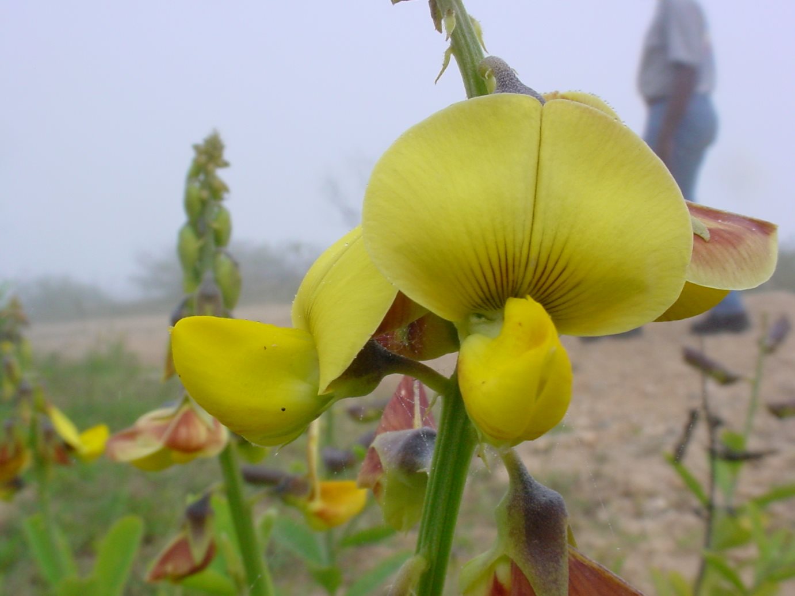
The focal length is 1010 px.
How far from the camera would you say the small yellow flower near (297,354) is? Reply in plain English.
76 millimeters or so.
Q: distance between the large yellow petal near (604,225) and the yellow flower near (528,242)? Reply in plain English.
About 5 millimeters, straight-line.
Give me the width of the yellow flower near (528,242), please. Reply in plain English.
It measures about 23 millimeters.
